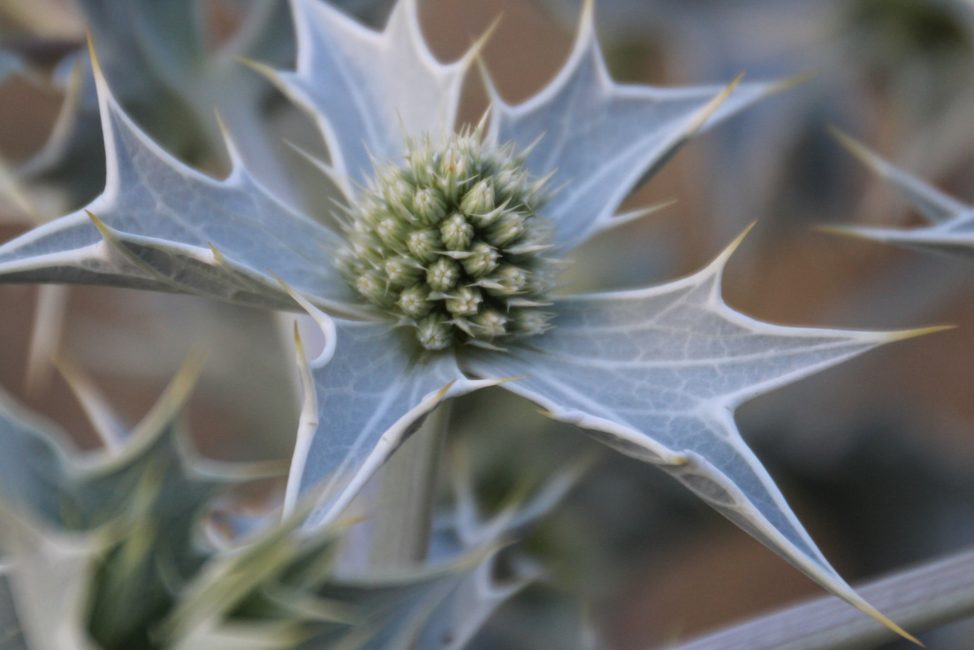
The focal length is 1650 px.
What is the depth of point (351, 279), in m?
0.160
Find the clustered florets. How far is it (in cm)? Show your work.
Pixel: (452, 244)
Endpoints: (397, 164), (514, 339)
Size in pixels = √((514 - 397)² + (339 - 164)²) = 211 px
Real size ≈ 2.0 cm
Depth = focal length · real size / size in pixels = 1650 · 2.0 / 211 = 15.6 cm
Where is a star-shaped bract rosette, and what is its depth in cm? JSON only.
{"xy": [371, 358], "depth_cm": 14.9}
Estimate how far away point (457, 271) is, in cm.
15.5
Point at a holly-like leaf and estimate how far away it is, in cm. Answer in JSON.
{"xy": [165, 234], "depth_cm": 14.6}
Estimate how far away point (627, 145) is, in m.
0.165
